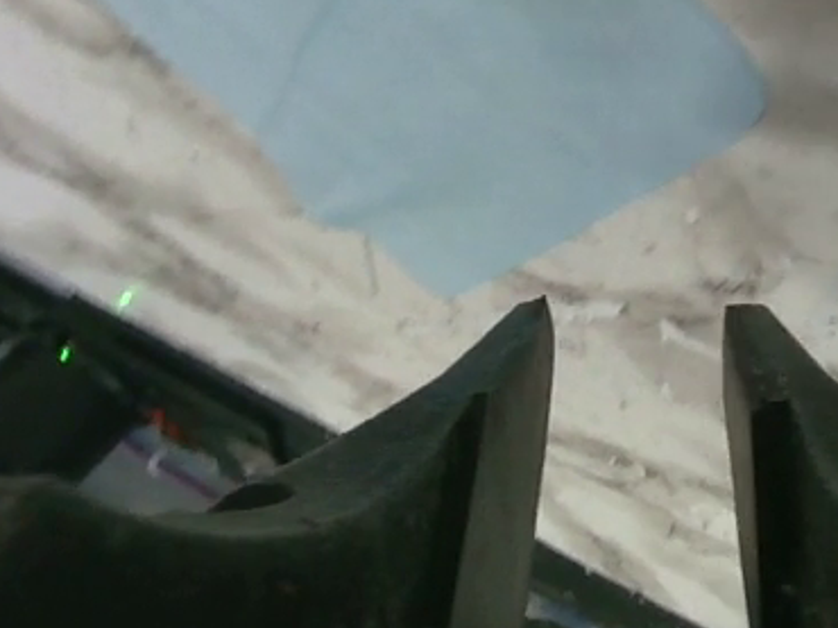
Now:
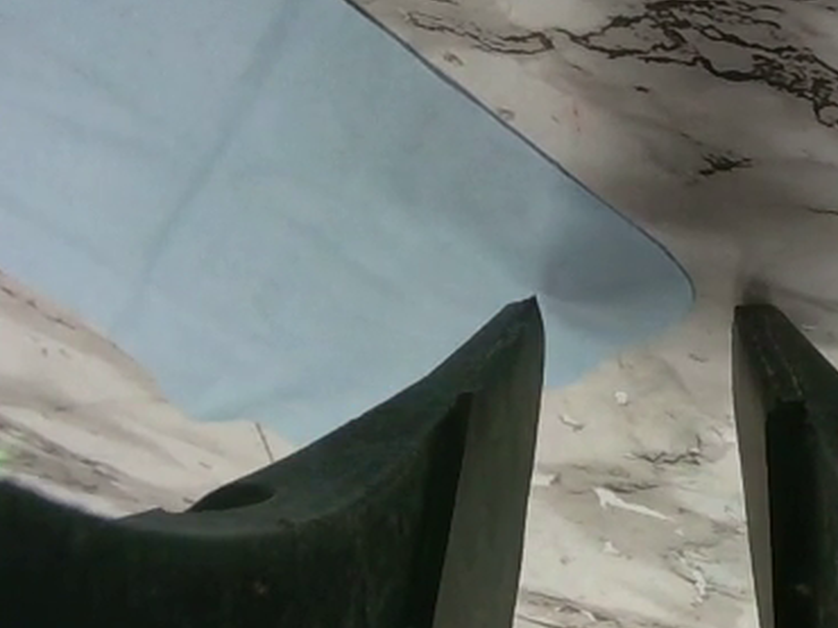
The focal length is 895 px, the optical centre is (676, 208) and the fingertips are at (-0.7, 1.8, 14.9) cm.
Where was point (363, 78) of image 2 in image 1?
out of view
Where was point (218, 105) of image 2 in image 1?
out of view
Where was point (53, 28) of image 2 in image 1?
out of view
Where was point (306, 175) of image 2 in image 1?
out of view
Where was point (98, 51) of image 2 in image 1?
out of view
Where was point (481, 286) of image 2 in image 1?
[576, 87]
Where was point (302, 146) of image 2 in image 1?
out of view
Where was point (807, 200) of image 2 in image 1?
out of view
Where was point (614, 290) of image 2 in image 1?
[695, 96]
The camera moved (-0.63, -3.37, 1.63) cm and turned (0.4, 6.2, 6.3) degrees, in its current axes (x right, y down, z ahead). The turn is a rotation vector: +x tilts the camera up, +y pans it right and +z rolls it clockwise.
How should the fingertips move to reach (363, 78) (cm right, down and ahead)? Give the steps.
Match in image 1: out of view, so can't triangulate
Depth: about 13.4 cm
Right of the camera = (x - centre x) * depth / focal length = (363 - 676) * 13.4 / 895 = -4.7 cm
Down from the camera = (y - centre y) * depth / focal length = (78 - 208) * 13.4 / 895 = -1.9 cm
From the fingertips = (right, down, depth) - fingertips = (-4.7, -1.9, 13.4) - (-0.7, 1.8, 14.9) = (-4.0, -3.7, -1.5) cm
Is that point where the fingertips would close? no
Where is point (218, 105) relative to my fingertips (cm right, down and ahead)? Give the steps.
Match in image 1: out of view, so can't triangulate
Depth: about 14.6 cm
Right of the camera = (x - centre x) * depth / focal length = (218 - 676) * 14.6 / 895 = -7.5 cm
Down from the camera = (y - centre y) * depth / focal length = (105 - 208) * 14.6 / 895 = -1.7 cm
From the fingertips = (right, down, depth) - fingertips = (-7.5, -1.7, 14.6) - (-0.7, 1.8, 14.9) = (-6.8, -3.5, -0.3) cm
Is that point where the fingertips would close? no
